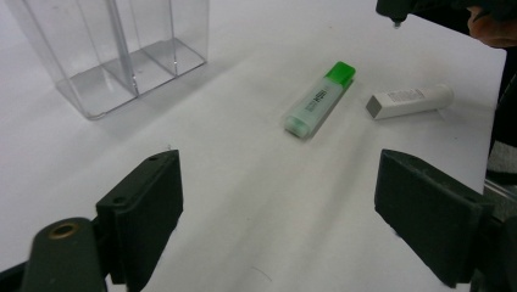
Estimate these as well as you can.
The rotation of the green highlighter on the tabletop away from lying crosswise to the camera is 55°.
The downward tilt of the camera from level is 52°.
